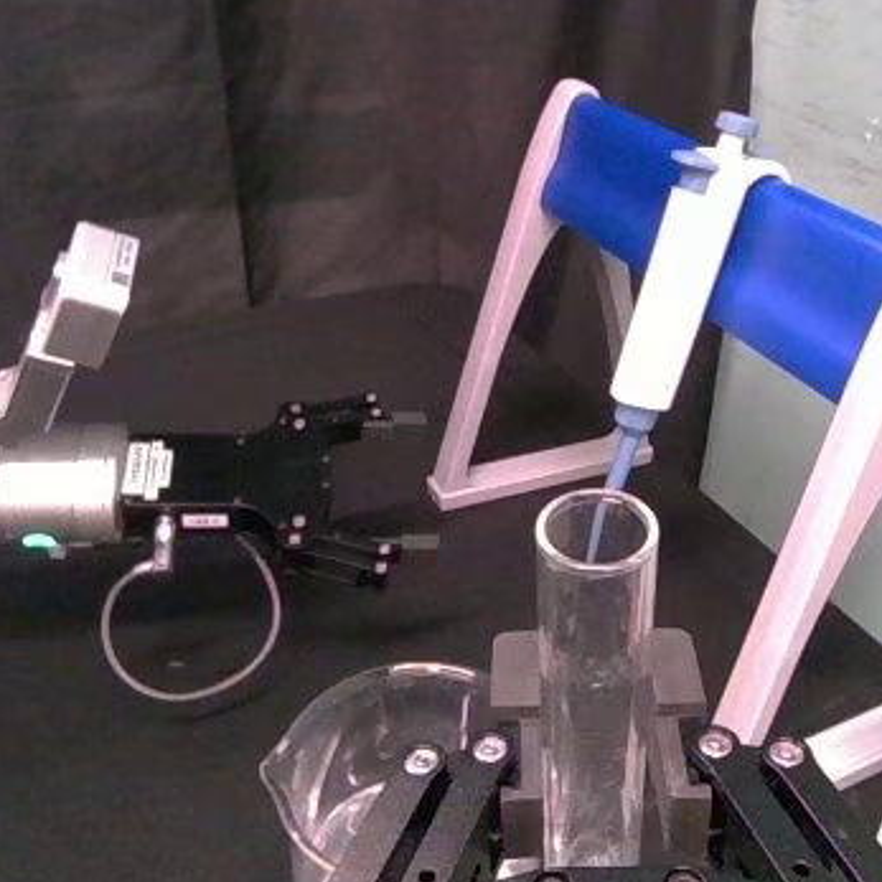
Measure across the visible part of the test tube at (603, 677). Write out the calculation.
True span: about 1.5 cm
Opposite edges: (540, 677), (649, 677)
Span in pixels = 649 - 540 = 109 px
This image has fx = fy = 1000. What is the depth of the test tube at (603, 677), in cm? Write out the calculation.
Distance = focal length * true span / span in pixels = 1000 * 1.5 / 109 = 13.8 cm
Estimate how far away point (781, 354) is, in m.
0.422
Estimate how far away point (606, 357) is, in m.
1.084
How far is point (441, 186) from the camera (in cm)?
96.0
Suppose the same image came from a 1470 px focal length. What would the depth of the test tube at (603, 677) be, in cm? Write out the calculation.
Distance = focal length * true span / span in pixels = 1470 * 1.5 / 109 = 20.2 cm
